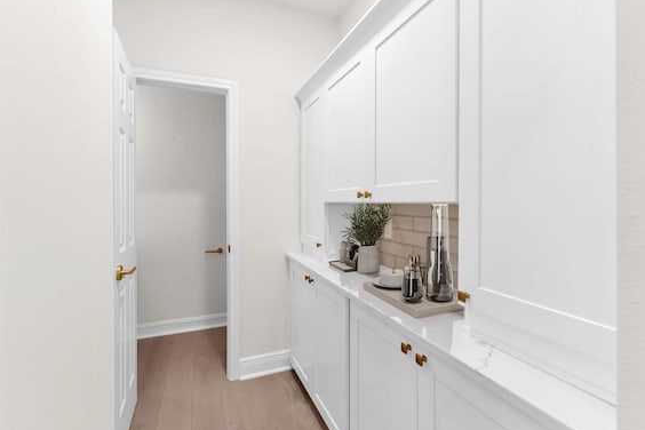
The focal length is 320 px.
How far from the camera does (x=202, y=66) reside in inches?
89.7

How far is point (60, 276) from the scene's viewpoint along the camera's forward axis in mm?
456

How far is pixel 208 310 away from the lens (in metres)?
3.34

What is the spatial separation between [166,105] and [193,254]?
1488 mm

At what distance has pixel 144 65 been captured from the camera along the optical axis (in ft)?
7.00

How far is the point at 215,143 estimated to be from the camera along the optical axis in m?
3.38

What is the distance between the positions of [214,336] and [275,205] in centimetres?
154

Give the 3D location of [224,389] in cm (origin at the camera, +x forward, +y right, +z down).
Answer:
(223, -67, 119)

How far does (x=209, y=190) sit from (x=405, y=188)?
257 cm

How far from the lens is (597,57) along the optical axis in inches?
25.2

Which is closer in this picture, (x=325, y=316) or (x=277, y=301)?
(x=325, y=316)

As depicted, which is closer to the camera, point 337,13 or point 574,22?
point 574,22

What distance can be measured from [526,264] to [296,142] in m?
1.99

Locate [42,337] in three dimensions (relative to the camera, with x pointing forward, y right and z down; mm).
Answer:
(387, -328, 144)

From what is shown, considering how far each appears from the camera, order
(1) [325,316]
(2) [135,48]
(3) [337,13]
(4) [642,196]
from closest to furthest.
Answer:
(4) [642,196] → (1) [325,316] → (2) [135,48] → (3) [337,13]

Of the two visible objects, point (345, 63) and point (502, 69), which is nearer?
point (502, 69)

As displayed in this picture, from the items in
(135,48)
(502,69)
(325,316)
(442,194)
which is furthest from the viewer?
(135,48)

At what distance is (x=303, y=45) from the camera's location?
2529 millimetres

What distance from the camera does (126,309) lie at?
69.4 inches

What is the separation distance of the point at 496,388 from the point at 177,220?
314cm

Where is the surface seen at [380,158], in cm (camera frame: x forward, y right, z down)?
(146, 26, -26)

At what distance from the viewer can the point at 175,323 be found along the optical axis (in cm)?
321

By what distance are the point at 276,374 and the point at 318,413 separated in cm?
57
